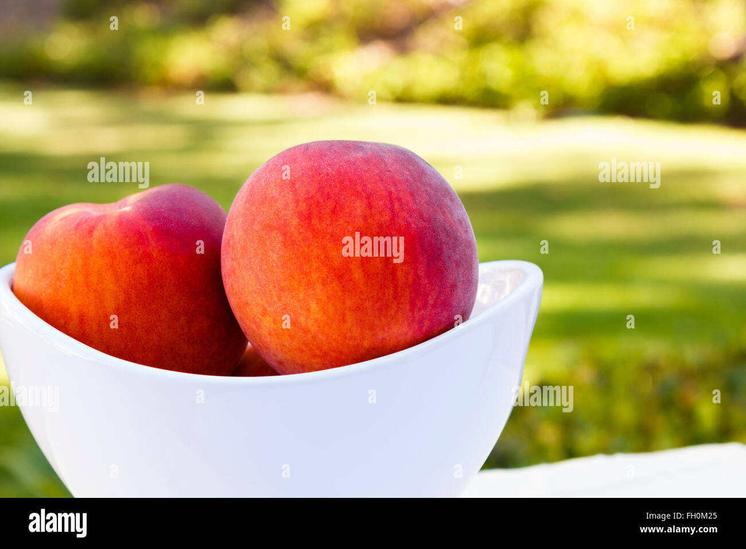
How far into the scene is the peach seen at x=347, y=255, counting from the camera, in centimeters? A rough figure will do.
The camera is 33 centimeters from the peach seen at x=347, y=255.
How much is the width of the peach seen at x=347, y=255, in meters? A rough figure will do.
Best guess: 0.07 meters.
